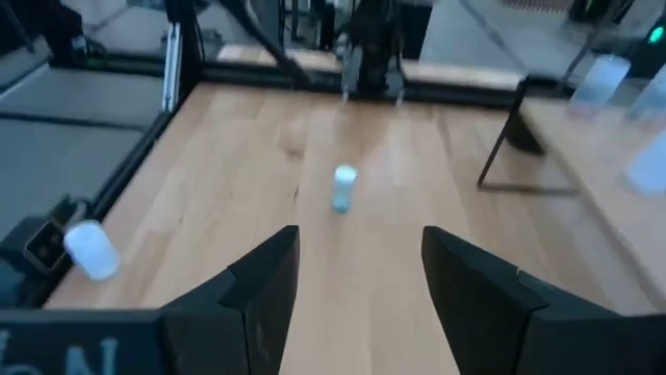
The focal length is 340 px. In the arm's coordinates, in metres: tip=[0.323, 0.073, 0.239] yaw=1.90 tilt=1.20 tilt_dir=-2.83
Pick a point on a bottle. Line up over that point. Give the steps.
Bottle: at (346, 171)
Spot straight below the gripper: below the picture
Gap right in the picture ≈ 0.013 m
Gap up in the picture ≈ 0.262 m
Picture right, in the arm's axes = (cos(yaw), sin(yaw)) = (cos(1.90), sin(1.90)) = (-0.323, 0.946)
Picture up, in the arm's axes = (-sin(yaw), cos(yaw)) = (-0.946, -0.323)
Move = gap right × picture right + gap up × picture up = 0.013 × (-0.323, 0.946) + 0.262 × (-0.946, -0.323) = (-0.252, -0.072) m
Goal = tip + move = (0.323, 0.073) + (-0.252, -0.072) = (0.071, 0.001) m
Distance to move = √((-0.252)² + (-0.072)²) = 0.262 m
Already lined up (within 0.02 m)? 0.262 ≥ 0.02, so no
